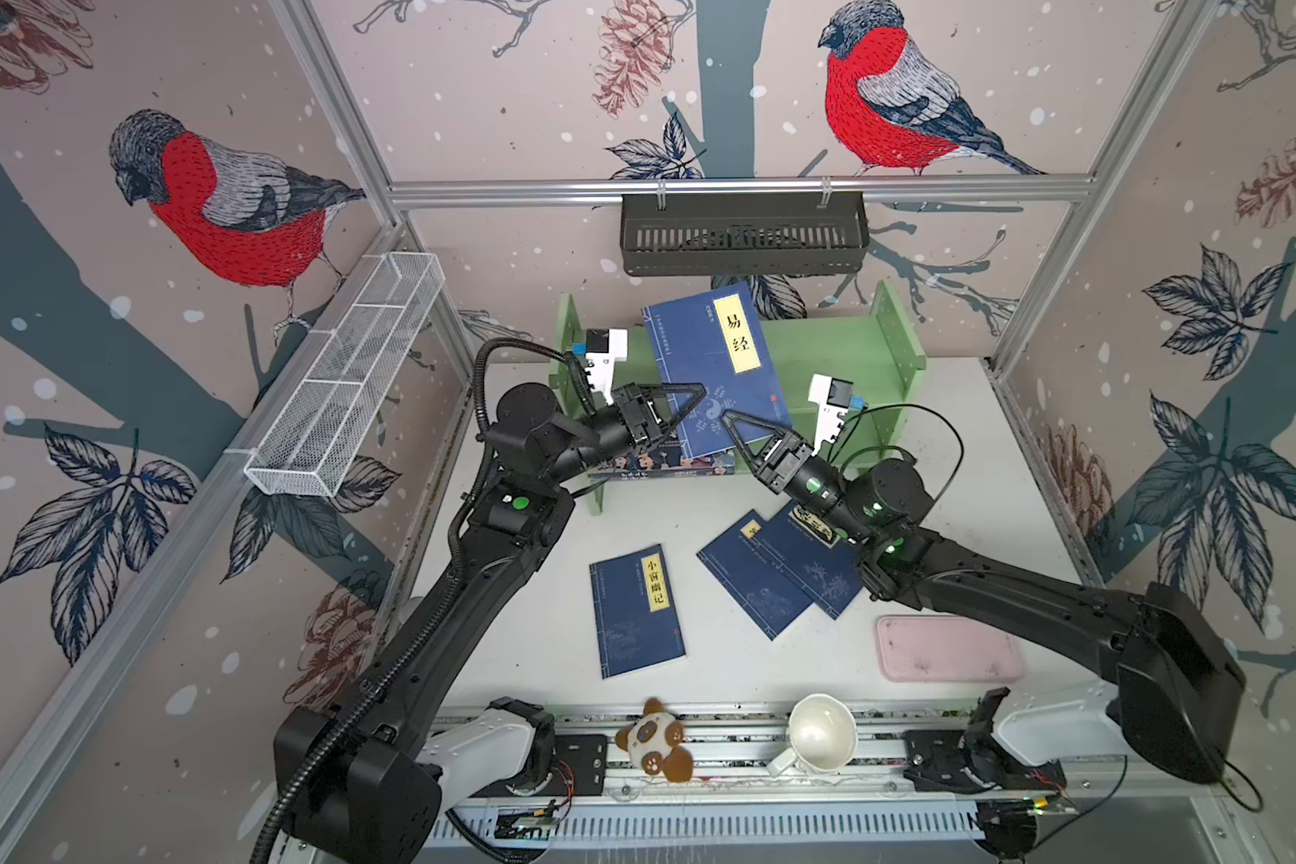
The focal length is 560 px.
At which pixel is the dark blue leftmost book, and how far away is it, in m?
(638, 619), 0.865 m
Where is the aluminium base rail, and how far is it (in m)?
(869, 790), 0.729 m
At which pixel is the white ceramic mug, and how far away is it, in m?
(822, 729), 0.758 m
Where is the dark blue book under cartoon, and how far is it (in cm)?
(748, 558), 92.8 cm
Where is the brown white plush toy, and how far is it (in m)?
(654, 742), 0.737 m
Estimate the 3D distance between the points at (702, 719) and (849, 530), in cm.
40.8
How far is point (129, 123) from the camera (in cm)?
55.6
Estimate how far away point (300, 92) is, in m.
0.778
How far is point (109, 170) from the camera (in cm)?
53.7
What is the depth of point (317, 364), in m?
0.744
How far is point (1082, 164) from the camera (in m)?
0.925
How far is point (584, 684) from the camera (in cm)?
82.2
